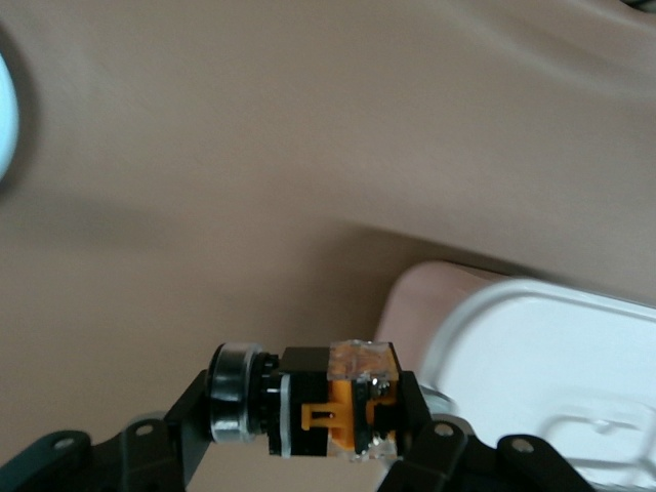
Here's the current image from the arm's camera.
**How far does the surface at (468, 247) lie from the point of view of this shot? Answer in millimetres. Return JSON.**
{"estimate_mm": 412}

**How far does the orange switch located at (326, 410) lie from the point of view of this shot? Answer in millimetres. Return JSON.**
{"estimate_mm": 128}

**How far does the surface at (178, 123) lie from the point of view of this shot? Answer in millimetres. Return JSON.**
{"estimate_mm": 325}

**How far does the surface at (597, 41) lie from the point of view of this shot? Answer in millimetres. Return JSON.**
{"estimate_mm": 383}

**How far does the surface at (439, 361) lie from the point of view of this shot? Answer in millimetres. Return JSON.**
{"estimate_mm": 259}

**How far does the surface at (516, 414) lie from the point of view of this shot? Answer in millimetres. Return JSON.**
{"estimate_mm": 285}

